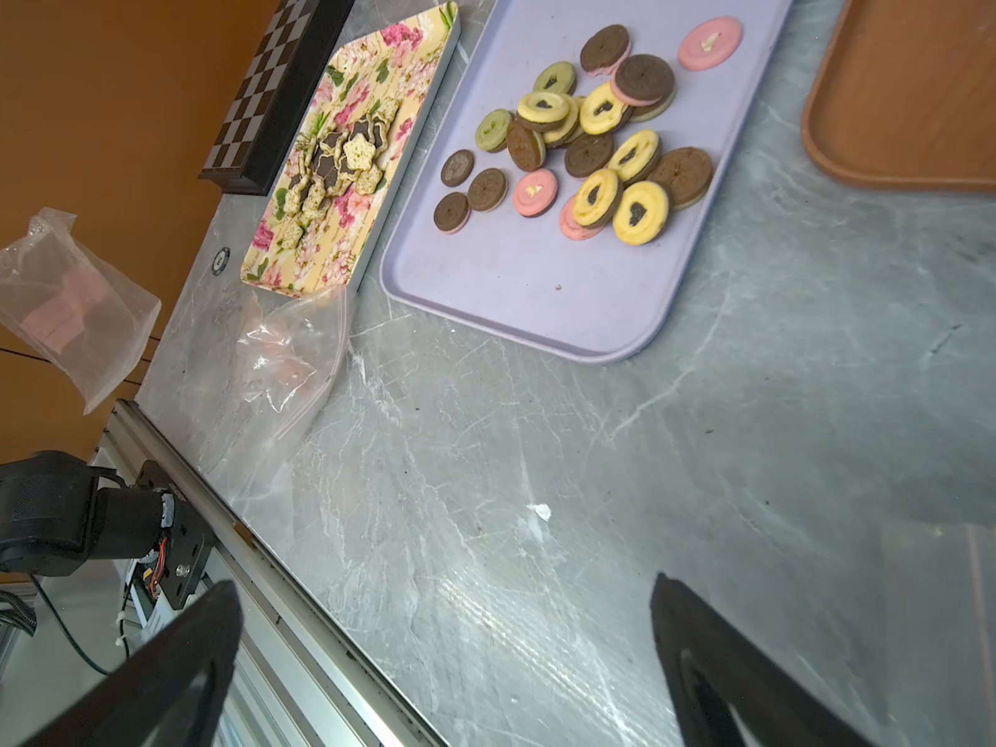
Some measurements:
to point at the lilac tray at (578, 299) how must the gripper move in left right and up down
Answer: 7.5 centimeters right and 1.0 centimeters up
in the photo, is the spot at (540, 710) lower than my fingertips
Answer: yes
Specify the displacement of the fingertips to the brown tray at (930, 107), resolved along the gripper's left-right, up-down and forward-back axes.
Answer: 20.2 centimeters right, 9.9 centimeters up and 14.1 centimeters forward
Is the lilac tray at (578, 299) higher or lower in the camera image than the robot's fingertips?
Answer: higher
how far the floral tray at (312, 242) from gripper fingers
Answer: 41.1 centimeters
